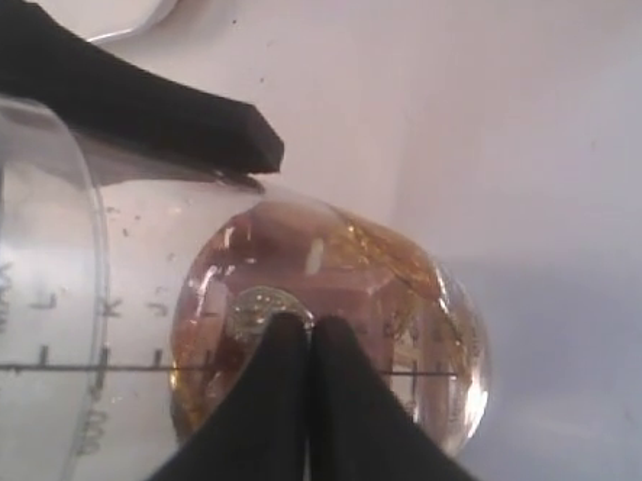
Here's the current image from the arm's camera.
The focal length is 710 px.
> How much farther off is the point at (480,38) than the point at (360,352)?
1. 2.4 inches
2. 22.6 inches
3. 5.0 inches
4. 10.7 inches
3
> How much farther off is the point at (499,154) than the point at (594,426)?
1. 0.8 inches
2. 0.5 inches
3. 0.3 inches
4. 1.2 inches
4
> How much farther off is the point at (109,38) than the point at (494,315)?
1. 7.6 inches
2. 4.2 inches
1
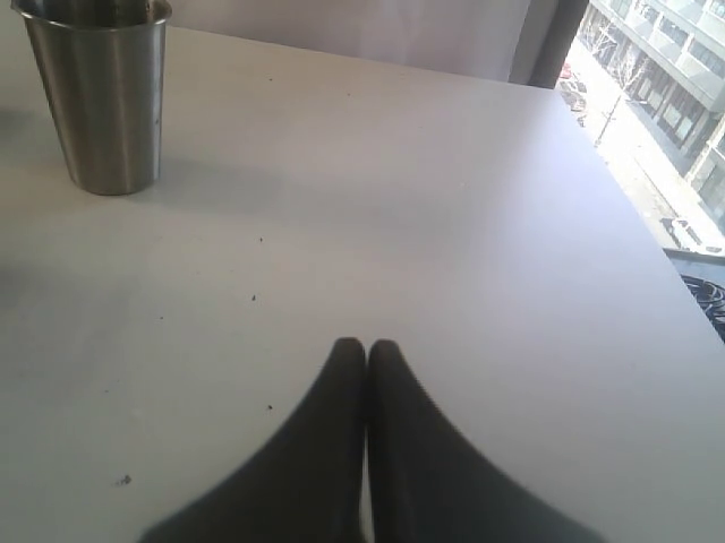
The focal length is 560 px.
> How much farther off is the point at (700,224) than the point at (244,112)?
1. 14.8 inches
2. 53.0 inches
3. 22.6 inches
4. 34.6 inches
2
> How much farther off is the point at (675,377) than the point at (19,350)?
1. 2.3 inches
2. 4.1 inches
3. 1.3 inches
1
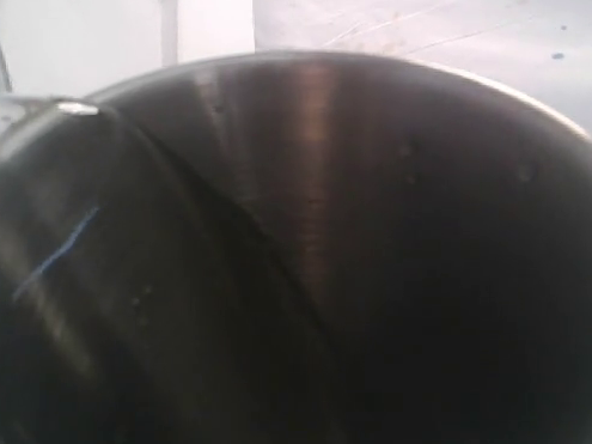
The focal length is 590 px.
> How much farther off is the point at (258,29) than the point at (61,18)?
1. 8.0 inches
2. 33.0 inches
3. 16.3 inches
3
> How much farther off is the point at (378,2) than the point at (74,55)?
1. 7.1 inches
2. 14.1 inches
2
